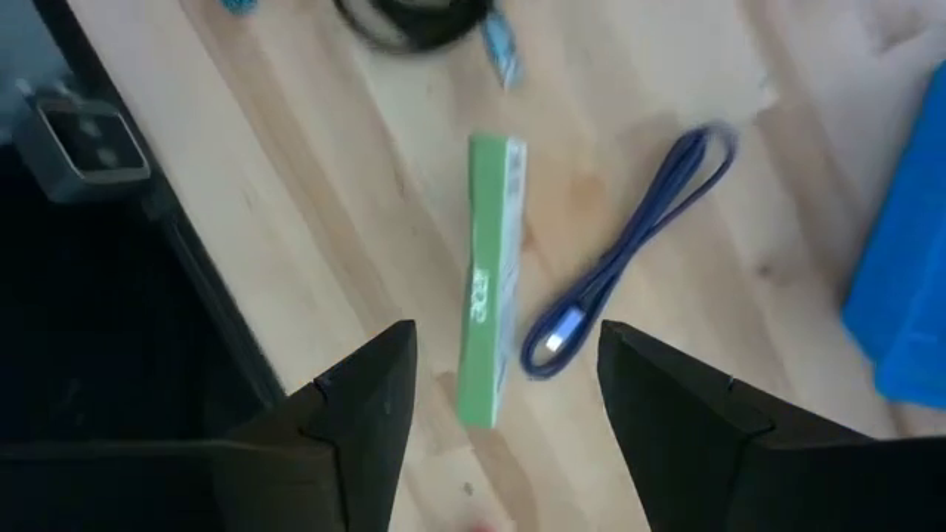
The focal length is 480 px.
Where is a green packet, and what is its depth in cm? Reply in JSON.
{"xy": [497, 152], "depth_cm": 17.0}
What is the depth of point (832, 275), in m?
0.234
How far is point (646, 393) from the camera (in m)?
0.084
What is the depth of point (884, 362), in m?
0.196
